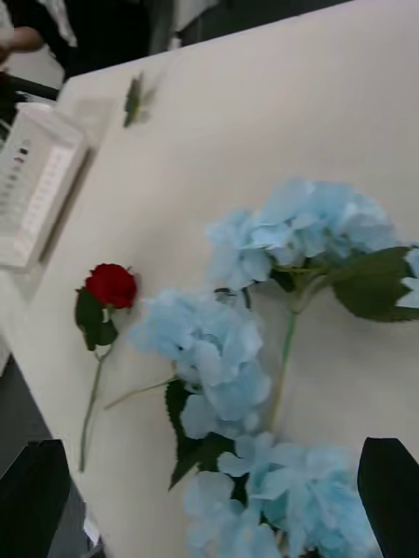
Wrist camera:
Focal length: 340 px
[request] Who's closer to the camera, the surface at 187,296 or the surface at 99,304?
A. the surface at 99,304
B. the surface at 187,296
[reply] B. the surface at 187,296
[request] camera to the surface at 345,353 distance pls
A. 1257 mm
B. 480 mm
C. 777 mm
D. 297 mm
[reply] D. 297 mm
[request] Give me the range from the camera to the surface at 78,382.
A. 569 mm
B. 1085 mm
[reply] A. 569 mm
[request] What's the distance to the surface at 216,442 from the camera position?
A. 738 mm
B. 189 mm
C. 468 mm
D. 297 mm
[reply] D. 297 mm
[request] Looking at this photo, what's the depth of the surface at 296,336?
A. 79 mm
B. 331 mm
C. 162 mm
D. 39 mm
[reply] B. 331 mm
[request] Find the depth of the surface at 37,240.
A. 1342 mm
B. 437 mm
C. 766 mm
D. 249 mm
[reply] C. 766 mm
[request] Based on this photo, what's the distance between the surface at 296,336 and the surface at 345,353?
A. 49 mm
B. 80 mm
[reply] A. 49 mm
